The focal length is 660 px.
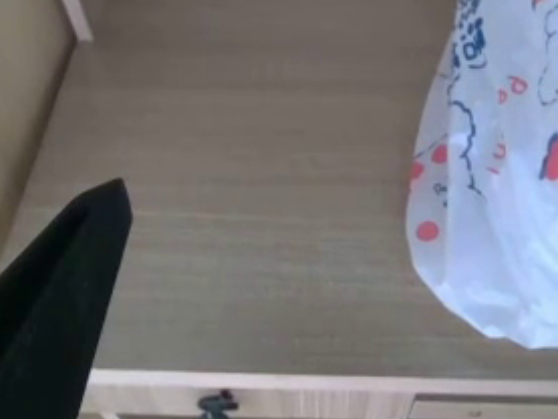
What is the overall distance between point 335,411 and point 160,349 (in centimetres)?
16.3

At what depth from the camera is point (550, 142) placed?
0.40 meters

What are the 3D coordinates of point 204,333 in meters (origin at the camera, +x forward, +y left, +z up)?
(0.473, 0.053, -0.088)

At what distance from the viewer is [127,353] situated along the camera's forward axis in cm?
46.5

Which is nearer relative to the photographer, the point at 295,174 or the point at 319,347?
the point at 319,347

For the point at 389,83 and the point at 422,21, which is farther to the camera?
the point at 422,21

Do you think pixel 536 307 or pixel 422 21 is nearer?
pixel 536 307

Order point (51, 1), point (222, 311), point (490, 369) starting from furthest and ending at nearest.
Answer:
1. point (51, 1)
2. point (222, 311)
3. point (490, 369)

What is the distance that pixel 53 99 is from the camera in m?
0.62

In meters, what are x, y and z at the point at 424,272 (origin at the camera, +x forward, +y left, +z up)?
(0.458, -0.099, -0.044)

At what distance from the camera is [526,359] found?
0.45 metres

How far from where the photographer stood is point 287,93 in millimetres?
608

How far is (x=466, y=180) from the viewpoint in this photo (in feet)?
1.52

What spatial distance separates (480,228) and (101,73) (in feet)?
1.23

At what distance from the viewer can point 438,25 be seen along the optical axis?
658 mm

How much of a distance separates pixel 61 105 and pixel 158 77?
88 mm

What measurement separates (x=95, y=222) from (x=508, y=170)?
357 millimetres

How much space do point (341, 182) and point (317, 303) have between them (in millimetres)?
112

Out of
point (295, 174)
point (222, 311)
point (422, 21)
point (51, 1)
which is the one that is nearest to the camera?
point (222, 311)

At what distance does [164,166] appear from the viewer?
562mm

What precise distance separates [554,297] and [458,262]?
2.64 inches

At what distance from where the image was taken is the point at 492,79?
46.1cm

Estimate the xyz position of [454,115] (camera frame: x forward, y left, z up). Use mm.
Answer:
(481, -126, 67)
